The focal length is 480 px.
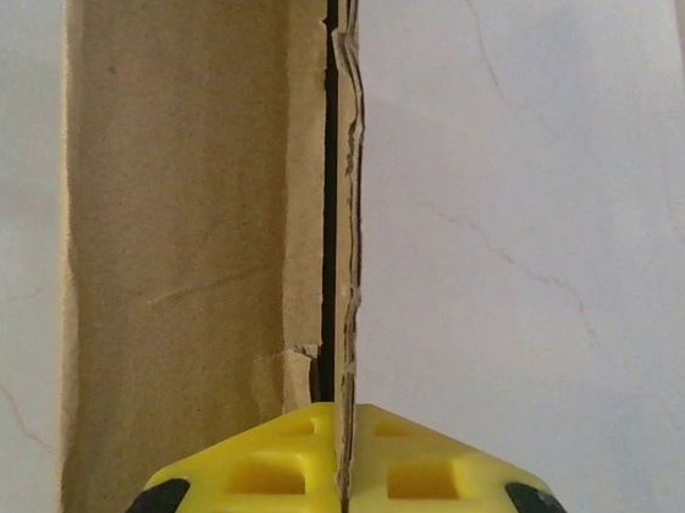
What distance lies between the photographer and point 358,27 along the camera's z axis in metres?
0.299

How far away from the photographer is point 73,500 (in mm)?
217

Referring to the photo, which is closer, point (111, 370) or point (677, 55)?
point (111, 370)

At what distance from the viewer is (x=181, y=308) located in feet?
0.784

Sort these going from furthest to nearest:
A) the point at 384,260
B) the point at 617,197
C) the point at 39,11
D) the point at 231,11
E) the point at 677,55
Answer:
1. the point at 677,55
2. the point at 617,197
3. the point at 384,260
4. the point at 231,11
5. the point at 39,11

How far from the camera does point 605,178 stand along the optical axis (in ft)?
1.401

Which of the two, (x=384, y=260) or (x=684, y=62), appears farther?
(x=684, y=62)

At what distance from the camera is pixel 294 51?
10.40 inches

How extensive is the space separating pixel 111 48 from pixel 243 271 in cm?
12.4

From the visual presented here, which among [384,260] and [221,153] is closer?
[221,153]

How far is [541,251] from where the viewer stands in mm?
383

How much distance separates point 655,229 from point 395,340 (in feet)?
1.062

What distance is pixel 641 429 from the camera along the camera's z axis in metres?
0.455

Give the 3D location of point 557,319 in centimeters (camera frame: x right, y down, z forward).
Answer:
(17.6, 5.2, 39.3)

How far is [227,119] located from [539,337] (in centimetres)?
28.8

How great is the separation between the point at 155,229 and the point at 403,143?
16.7cm

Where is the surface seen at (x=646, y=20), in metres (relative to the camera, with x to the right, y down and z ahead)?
(0.295, -0.229, 0.463)

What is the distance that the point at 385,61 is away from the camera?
30.9 cm

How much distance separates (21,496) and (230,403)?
0.321ft

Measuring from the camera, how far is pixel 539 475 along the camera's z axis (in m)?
0.382

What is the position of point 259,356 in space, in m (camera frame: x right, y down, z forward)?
(-0.045, 0.054, 0.259)

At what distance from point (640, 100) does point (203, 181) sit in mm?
430

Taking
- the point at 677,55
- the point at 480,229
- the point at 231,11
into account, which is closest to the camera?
the point at 231,11
